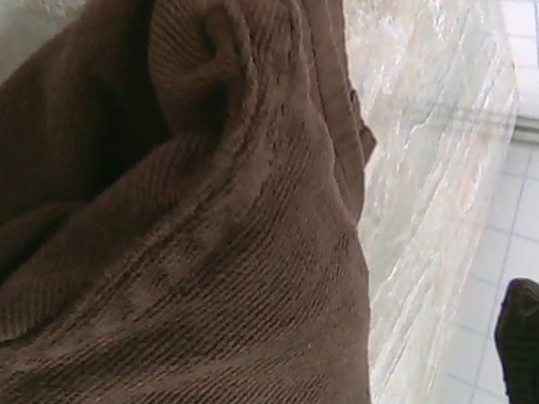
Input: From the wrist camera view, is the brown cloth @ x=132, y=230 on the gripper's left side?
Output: Yes.
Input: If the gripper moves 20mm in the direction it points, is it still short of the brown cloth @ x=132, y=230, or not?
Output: No.
